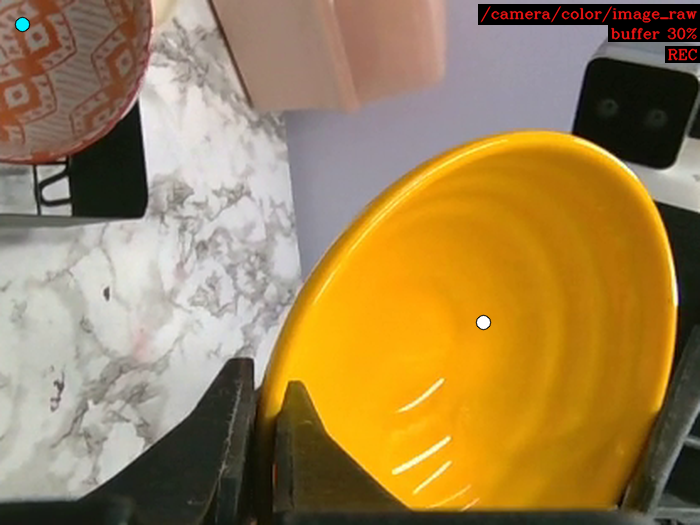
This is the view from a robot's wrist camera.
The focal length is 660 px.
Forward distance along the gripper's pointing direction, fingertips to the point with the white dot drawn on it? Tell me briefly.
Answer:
0.040 meters from the fingertips.
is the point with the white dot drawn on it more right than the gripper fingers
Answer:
Yes.
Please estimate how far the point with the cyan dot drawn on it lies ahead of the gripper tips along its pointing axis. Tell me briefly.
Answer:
0.231 meters more.
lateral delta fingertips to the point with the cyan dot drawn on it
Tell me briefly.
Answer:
0.130 meters to the left or so.
